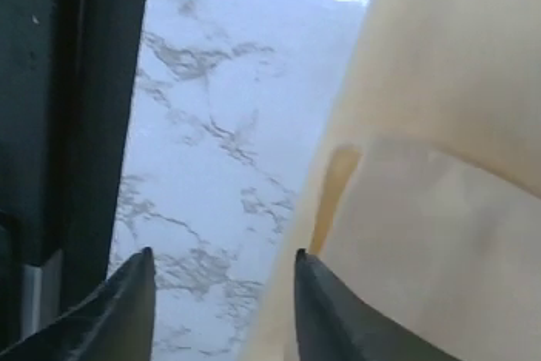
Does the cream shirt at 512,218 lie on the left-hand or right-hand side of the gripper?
Right, that's it.
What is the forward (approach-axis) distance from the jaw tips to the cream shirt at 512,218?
1.6 inches.
